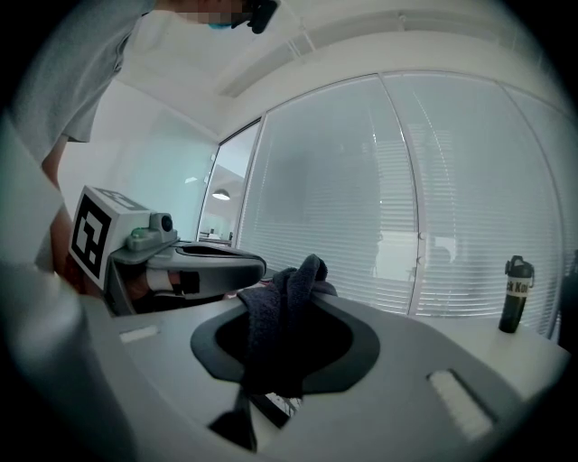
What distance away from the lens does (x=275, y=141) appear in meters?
0.989

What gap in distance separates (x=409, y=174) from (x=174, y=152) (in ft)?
7.046

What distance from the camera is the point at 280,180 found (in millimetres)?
883

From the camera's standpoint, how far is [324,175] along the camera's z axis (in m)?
0.705

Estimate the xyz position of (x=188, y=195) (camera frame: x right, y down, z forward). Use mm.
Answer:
(-1273, -393, 1461)

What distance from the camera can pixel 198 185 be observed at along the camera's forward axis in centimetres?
156.3

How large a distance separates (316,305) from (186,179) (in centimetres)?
197.3

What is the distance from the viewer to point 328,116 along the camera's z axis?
0.748 m

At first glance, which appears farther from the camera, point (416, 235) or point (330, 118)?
point (330, 118)

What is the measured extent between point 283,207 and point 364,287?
616mm

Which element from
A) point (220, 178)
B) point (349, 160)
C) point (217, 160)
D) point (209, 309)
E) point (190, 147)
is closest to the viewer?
point (209, 309)

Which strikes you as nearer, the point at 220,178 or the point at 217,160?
the point at 217,160

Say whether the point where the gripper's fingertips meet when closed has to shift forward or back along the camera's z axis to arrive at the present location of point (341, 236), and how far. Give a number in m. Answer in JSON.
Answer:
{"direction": "forward", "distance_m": 0.501}

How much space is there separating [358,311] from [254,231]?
0.930 metres

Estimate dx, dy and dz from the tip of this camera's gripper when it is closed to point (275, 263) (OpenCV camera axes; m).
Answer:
(-0.081, 0.168, 0.699)

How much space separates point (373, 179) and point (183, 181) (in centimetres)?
191.4

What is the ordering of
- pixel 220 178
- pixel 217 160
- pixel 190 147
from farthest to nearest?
1. pixel 220 178
2. pixel 217 160
3. pixel 190 147

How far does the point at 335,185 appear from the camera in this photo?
2.170 feet

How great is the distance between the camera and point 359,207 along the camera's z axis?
579mm

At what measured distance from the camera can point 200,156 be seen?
5.017 feet

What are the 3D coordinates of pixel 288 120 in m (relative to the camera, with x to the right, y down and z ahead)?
(-0.009, -0.878, 0.958)

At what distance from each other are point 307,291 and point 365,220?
22.36 inches

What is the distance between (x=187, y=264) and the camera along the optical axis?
79 millimetres

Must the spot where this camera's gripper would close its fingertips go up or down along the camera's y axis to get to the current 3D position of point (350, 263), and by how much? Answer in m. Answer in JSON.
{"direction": "down", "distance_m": 0.109}

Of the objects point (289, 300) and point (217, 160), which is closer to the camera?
point (289, 300)

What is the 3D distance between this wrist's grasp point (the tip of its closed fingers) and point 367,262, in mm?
548

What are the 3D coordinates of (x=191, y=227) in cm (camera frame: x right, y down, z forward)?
(-125.8, 1.7, 153.6)
